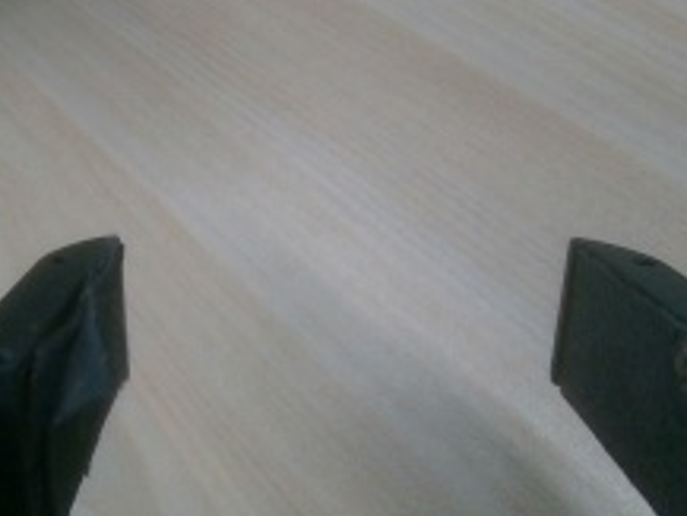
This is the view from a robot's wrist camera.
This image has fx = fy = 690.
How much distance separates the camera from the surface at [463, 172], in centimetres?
16.4 centimetres

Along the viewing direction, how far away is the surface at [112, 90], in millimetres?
188 millimetres

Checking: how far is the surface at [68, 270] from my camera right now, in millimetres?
83 millimetres

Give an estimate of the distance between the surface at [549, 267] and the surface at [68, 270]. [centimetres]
10.3 centimetres

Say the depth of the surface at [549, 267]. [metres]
0.151 metres

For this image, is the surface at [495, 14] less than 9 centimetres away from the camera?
no

